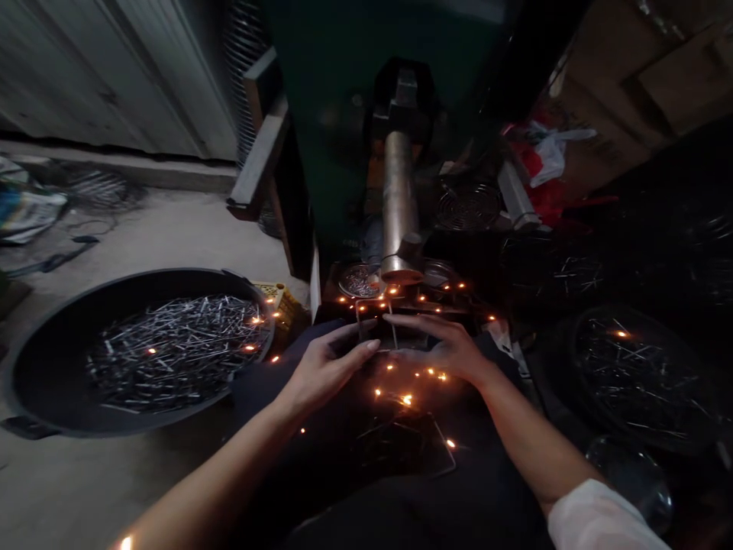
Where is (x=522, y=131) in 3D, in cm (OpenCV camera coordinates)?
(35.7, -43.5, 49.9)

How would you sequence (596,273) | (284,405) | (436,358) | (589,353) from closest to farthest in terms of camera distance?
(284,405), (436,358), (589,353), (596,273)

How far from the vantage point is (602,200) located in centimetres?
63.5

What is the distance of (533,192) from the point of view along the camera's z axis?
0.659m

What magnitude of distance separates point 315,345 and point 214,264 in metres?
1.005

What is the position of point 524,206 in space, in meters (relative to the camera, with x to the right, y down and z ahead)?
(0.222, -0.128, 0.308)

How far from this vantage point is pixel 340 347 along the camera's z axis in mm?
298

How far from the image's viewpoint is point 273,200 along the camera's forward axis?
628 mm

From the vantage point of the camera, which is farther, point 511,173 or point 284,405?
point 511,173

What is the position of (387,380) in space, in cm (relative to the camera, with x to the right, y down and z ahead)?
(3.9, 24.5, 41.9)

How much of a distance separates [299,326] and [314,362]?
2.554 ft

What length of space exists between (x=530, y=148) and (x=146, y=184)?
1.576m

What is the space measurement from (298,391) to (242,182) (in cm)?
32.9

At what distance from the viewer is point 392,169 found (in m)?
0.293

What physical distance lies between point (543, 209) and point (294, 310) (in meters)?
1.006

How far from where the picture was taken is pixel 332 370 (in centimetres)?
26.2

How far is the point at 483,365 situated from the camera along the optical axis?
28.1 centimetres

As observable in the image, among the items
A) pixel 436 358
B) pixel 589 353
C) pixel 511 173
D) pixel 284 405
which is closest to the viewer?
pixel 284 405

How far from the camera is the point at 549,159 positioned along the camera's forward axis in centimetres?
48.8

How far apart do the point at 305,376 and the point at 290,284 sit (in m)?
0.900

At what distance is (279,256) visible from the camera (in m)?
1.150

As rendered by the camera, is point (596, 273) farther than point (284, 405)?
Yes

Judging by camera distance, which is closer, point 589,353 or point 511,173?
point 511,173
